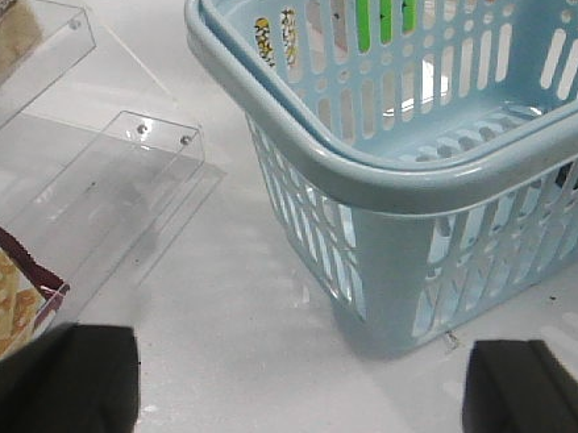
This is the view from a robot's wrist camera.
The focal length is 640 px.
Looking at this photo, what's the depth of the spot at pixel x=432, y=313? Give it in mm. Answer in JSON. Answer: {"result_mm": 376}
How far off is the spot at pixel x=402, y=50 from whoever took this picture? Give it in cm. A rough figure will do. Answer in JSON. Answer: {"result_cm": 48}
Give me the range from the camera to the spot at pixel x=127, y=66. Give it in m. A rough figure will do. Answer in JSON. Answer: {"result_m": 0.68}
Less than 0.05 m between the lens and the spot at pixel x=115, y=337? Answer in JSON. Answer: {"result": false}
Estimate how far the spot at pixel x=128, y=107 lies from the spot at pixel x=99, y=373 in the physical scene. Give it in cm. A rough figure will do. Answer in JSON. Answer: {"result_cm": 56}
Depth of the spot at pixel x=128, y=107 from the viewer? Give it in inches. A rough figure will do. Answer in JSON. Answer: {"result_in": 25}
